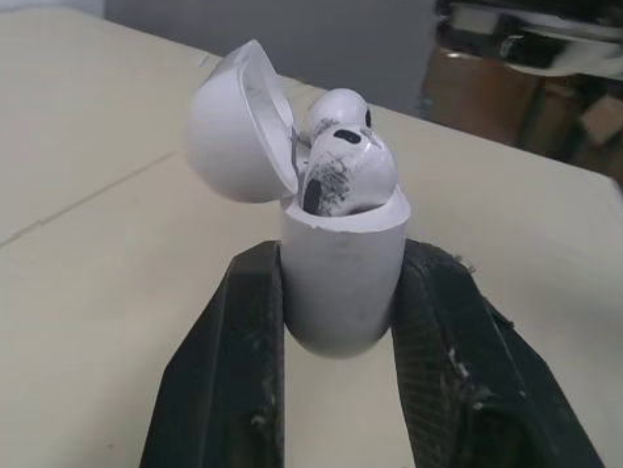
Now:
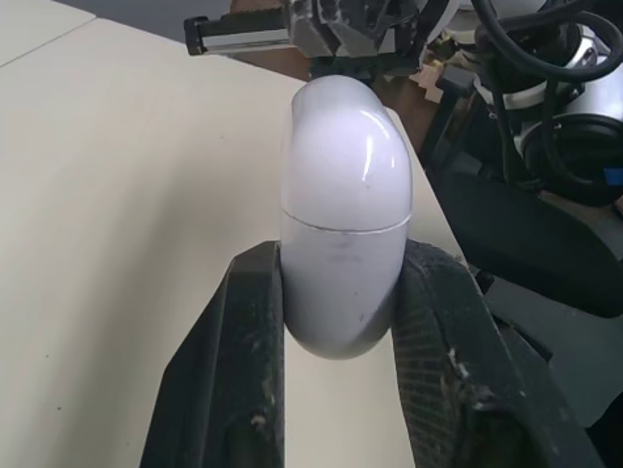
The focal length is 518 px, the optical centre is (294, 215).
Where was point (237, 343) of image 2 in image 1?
on the gripper
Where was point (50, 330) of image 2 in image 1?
hidden
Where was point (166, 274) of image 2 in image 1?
hidden
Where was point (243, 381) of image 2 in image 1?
on the gripper
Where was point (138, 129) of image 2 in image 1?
hidden
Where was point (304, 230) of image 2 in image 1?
moved
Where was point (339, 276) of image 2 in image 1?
moved
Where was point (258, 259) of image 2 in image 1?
on the gripper
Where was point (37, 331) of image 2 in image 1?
hidden
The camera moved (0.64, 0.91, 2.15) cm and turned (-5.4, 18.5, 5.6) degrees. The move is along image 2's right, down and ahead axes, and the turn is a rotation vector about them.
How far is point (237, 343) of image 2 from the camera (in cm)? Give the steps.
Same point in image 1: it moves with the camera, so can't triangulate
Depth by eye ≈ 6.6 cm
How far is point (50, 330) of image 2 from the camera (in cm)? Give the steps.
Same point in image 1: hidden, so can't triangulate
Depth by eye ≈ 22.6 cm
